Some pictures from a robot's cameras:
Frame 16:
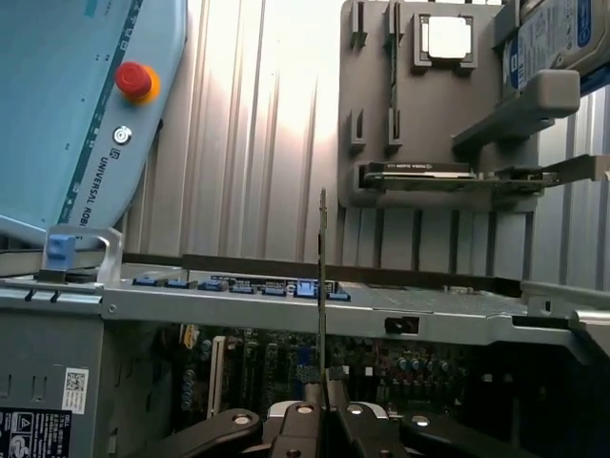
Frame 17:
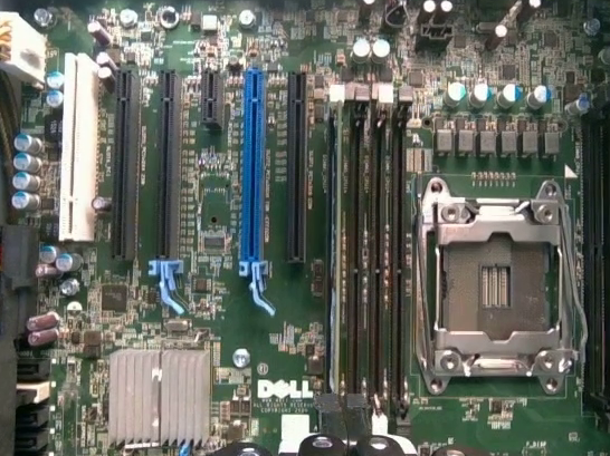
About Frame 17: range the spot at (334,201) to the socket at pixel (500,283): 9 centimetres.
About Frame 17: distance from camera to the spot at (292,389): 21 centimetres.
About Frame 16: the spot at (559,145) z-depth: 40 centimetres.
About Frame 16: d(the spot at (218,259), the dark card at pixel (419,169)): 20 centimetres.
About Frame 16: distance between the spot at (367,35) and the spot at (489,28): 14 centimetres.
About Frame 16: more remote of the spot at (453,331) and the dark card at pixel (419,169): The dark card at pixel (419,169).
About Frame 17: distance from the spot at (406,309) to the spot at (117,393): 14 centimetres.
